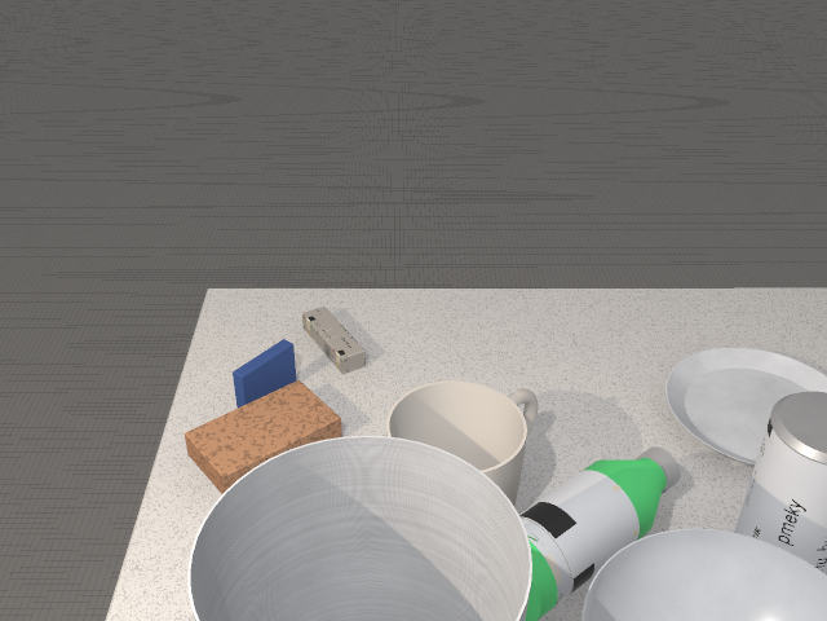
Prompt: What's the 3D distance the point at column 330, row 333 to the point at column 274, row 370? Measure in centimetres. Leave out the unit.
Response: 7.8

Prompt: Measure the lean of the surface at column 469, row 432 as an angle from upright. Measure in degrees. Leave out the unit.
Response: 3

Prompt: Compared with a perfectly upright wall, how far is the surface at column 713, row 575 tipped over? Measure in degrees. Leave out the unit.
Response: 40

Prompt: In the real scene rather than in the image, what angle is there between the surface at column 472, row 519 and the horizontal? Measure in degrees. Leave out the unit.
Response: 88

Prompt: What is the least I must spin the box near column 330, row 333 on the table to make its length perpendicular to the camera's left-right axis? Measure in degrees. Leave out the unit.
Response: 31

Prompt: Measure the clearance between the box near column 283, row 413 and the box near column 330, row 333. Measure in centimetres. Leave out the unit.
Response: 4.7

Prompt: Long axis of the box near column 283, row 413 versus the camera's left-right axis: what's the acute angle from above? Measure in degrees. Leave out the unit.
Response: 39

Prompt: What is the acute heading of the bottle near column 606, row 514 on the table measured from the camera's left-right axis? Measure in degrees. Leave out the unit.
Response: 40

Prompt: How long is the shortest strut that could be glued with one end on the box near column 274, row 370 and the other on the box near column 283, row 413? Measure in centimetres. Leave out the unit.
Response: 0.7

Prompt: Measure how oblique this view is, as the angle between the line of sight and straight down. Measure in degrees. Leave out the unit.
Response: 55

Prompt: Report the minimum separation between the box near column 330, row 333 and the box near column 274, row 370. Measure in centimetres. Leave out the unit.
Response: 3.9

